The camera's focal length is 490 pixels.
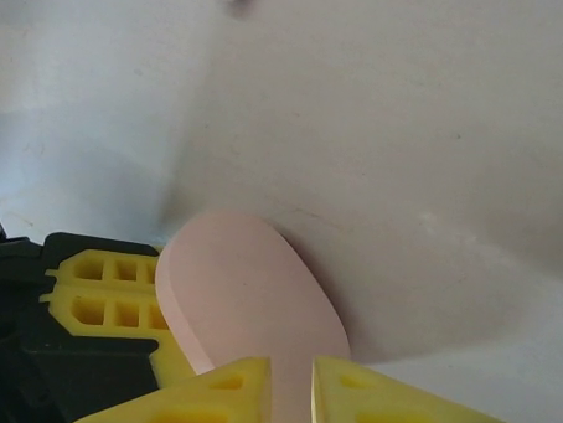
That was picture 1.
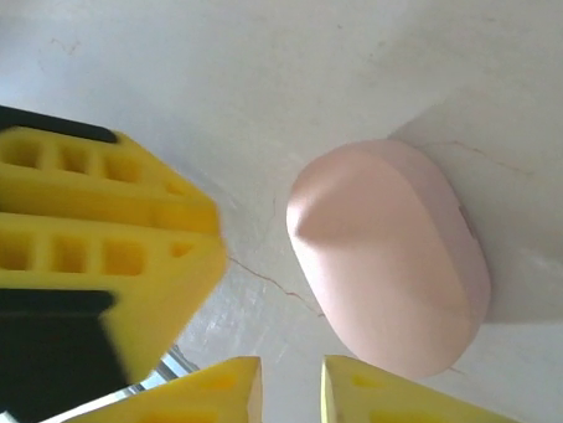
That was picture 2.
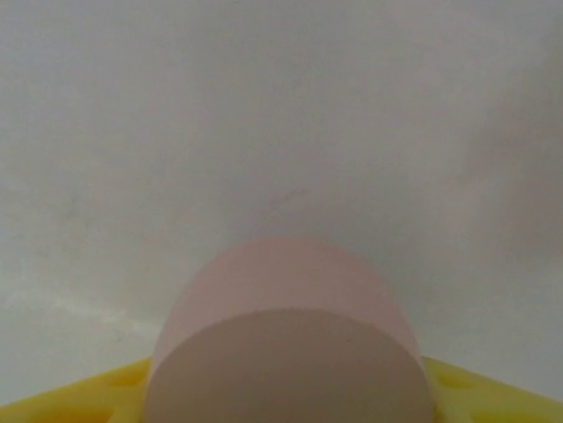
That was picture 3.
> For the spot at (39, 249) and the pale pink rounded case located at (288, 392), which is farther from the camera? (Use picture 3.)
spot at (39, 249)
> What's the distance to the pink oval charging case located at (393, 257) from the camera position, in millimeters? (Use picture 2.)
110
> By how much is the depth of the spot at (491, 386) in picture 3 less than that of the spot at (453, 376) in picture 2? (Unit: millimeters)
63
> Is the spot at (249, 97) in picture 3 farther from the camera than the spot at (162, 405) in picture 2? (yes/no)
Yes.
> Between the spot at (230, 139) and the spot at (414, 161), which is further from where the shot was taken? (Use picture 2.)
spot at (230, 139)
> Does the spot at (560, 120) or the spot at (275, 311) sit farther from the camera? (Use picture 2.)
spot at (275, 311)
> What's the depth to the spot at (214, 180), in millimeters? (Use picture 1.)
170
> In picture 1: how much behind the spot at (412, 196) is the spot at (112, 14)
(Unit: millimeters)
55
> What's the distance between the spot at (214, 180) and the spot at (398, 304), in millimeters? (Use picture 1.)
75
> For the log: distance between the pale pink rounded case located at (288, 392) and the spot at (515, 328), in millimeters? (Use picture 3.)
66
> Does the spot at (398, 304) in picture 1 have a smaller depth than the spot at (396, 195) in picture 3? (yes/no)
No.
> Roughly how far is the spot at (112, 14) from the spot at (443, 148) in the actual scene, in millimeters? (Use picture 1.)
133
